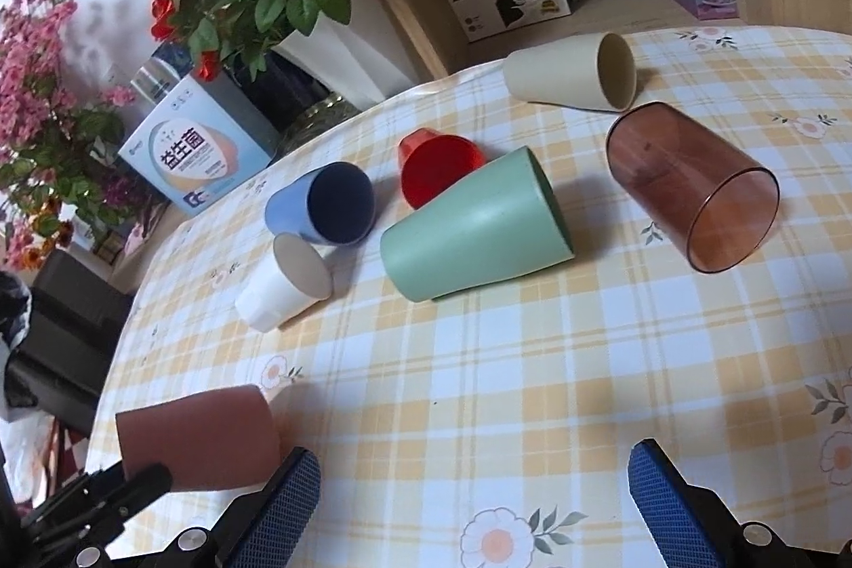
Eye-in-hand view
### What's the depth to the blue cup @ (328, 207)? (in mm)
320

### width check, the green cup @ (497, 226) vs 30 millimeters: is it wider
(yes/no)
yes

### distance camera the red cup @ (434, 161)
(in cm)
28.2

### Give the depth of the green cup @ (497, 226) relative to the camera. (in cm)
21.1

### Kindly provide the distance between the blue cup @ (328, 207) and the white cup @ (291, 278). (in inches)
3.0

